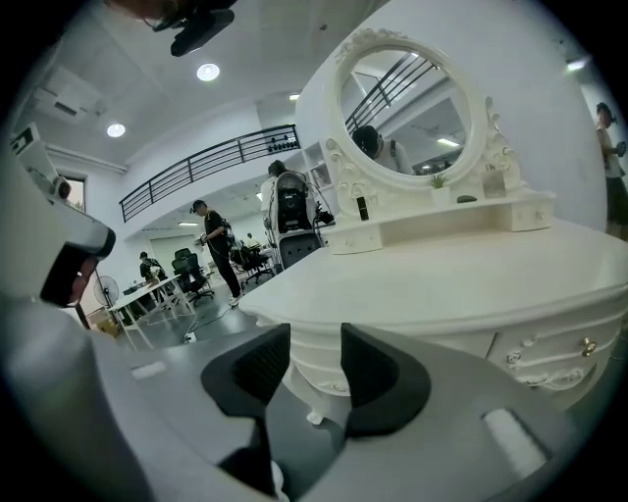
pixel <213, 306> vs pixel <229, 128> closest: Pixel <213, 306>
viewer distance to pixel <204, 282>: 270 centimeters
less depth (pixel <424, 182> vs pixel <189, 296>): Pixel <424, 182>
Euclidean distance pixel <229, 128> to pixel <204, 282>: 404 centimeters
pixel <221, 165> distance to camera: 325 centimeters
